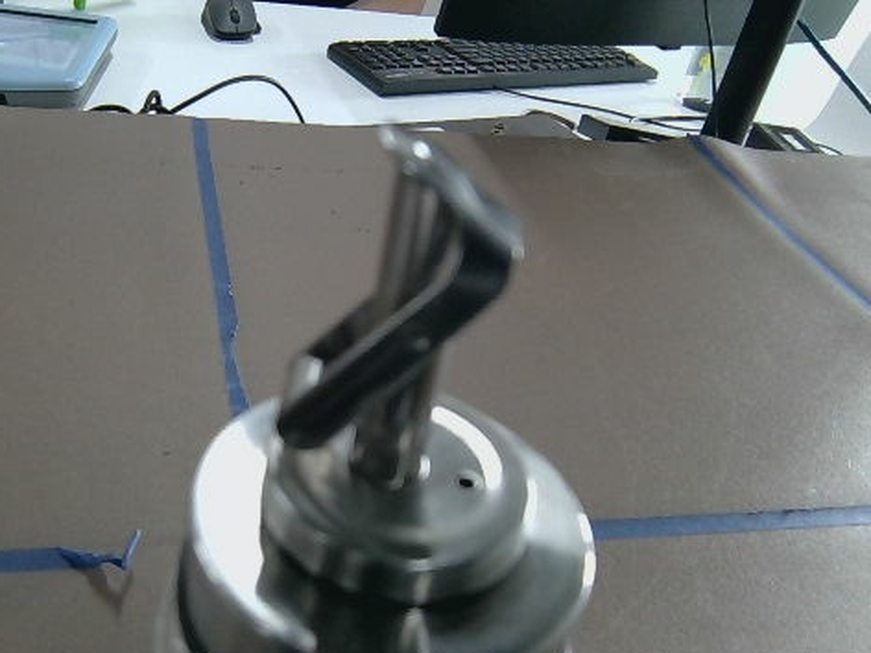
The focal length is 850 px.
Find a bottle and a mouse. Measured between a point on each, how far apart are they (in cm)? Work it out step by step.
Bottle: pixel (384, 569), depth ≈ 9.8 cm
Mouse: pixel (229, 11), depth ≈ 107.3 cm
Difference in the image plane ≈ 53.2 cm
Depth difference = 107.3 - 9.8 = 97.5 cm
Total distance = √(difference in the image plane² + depth difference²) = √(53.2² + 97.5²) = 111.1 cm
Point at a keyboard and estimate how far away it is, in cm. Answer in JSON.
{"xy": [434, 63], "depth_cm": 104.1}
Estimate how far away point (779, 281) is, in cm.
53.6
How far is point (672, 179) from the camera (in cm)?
64.2
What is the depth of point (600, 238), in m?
0.55
